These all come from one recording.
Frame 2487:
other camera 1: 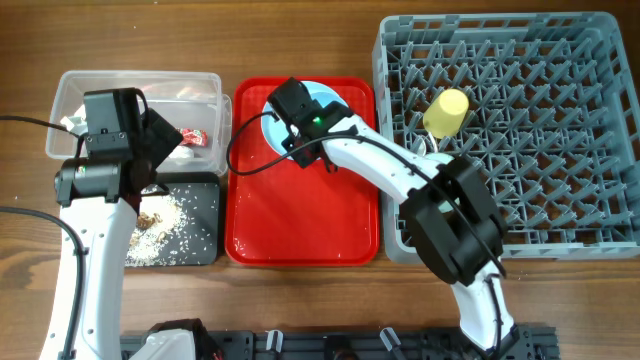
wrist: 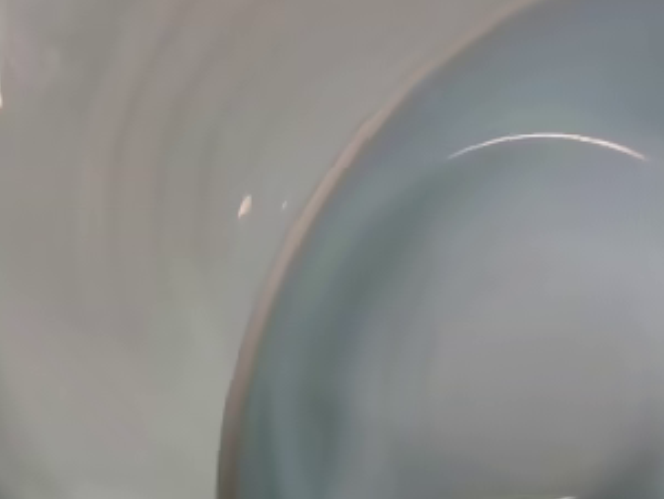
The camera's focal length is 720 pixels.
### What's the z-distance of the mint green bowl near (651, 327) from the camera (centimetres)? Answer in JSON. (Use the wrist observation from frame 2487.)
{"answer_cm": 13.9}

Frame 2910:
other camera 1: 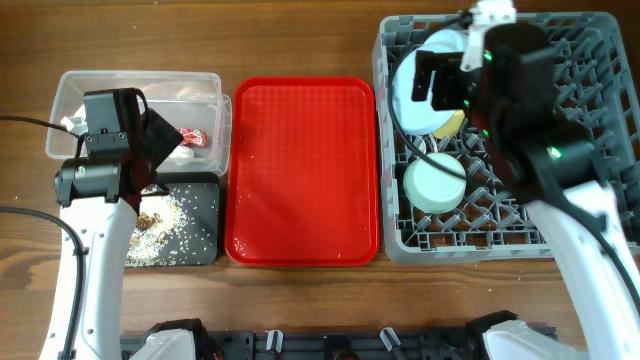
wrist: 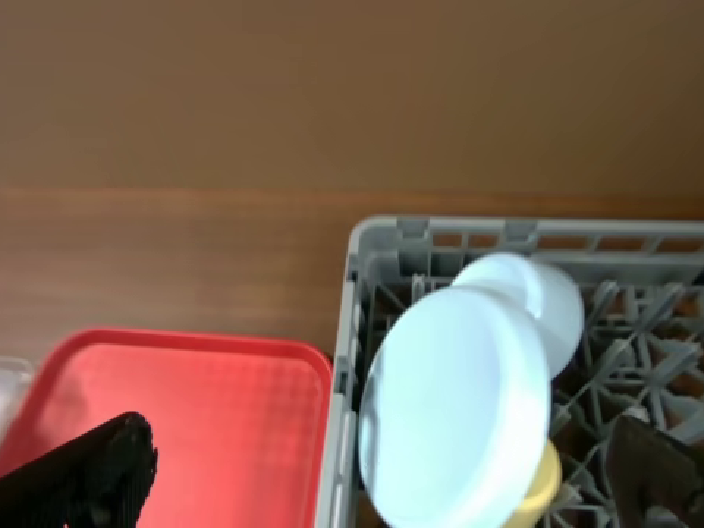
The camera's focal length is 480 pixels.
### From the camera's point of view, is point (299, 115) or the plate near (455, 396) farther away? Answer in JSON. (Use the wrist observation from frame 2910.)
{"answer": "point (299, 115)"}

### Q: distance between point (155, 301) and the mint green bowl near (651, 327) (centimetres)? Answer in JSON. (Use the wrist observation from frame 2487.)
{"answer_cm": 9.3}

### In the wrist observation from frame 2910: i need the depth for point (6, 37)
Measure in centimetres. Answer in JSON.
{"answer_cm": 47.3}

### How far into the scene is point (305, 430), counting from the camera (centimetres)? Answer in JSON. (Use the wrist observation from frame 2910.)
{"answer_cm": 43.3}

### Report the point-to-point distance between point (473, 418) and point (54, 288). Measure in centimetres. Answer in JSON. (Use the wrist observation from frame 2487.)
{"answer_cm": 7.8}

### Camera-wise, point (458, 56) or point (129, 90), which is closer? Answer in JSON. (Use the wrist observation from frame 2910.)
{"answer": "point (458, 56)"}

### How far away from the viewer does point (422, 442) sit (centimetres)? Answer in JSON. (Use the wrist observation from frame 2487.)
{"answer_cm": 13.1}

